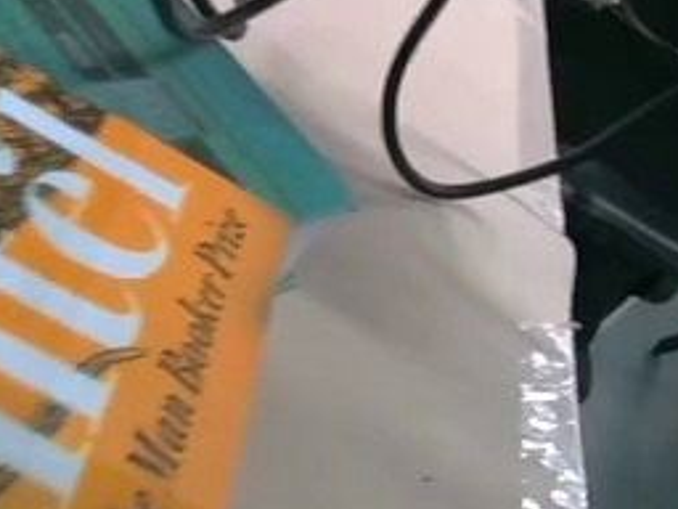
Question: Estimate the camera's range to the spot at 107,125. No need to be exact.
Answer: 18 cm.

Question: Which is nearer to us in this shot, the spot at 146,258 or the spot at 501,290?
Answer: The spot at 146,258.

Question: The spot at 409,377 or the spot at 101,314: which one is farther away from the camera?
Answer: The spot at 409,377.

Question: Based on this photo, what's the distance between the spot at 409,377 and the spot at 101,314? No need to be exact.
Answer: 13 cm.

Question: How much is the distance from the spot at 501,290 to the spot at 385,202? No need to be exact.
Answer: 4 cm.

